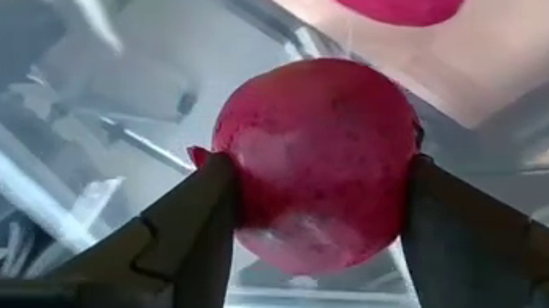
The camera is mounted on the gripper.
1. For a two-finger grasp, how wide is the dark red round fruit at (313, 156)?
3.6 centimetres.
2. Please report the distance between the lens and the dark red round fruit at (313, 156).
9.1 centimetres.
